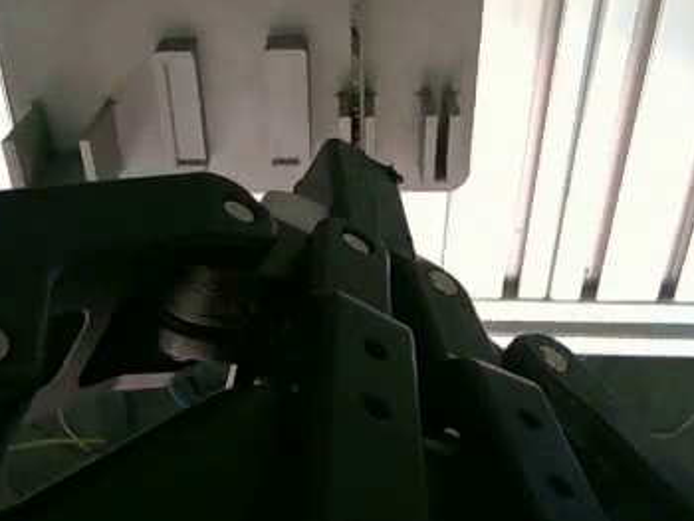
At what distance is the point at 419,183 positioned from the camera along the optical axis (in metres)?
0.37

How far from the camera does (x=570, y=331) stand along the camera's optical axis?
42.8cm

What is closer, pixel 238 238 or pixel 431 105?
pixel 238 238

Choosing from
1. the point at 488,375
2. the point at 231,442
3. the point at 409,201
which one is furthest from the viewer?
the point at 409,201

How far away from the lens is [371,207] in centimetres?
14.8

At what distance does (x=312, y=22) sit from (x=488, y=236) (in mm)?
140

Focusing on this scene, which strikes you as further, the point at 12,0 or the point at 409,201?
the point at 409,201

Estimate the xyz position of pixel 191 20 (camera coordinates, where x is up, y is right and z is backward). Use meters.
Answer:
(0.101, -0.065, -0.323)

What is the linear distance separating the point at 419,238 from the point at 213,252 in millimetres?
291

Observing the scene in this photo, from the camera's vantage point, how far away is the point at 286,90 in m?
0.33

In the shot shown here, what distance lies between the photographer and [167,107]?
1.094 feet

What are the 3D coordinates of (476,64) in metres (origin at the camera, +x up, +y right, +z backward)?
(0.084, 0.055, -0.337)

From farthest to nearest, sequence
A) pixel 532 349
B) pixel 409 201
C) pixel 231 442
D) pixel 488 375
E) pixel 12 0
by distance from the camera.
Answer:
pixel 409 201
pixel 12 0
pixel 532 349
pixel 488 375
pixel 231 442

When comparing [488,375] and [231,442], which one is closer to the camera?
[231,442]

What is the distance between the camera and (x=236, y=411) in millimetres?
86

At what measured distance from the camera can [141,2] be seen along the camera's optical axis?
318 mm

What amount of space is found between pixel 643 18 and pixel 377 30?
112 mm

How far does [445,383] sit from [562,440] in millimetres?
18

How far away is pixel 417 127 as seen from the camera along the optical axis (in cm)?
35.2

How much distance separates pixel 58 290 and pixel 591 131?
315 millimetres

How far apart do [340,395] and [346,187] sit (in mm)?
71

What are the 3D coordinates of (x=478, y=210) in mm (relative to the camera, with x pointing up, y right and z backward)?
(24, 63, -385)

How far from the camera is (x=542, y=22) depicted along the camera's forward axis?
333 mm
